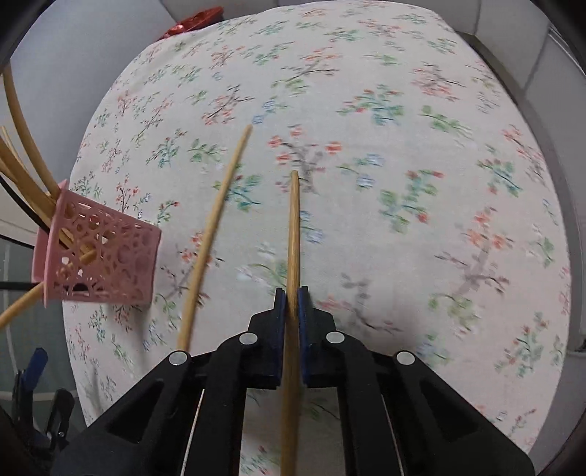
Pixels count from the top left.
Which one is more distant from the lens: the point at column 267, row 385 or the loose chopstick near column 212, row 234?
the loose chopstick near column 212, row 234
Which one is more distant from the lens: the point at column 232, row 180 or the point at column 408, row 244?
the point at column 232, row 180
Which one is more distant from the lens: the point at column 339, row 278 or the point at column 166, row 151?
the point at column 166, row 151
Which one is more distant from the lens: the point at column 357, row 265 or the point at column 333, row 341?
the point at column 357, row 265
